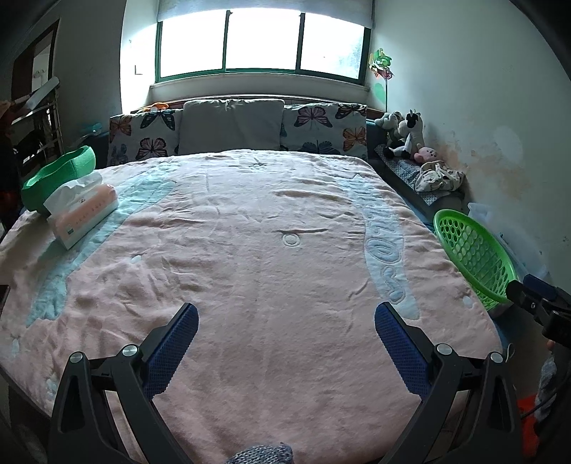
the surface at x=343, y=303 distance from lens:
0.24 m
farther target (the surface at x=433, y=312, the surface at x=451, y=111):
the surface at x=451, y=111
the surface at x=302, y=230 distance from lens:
0.33 m
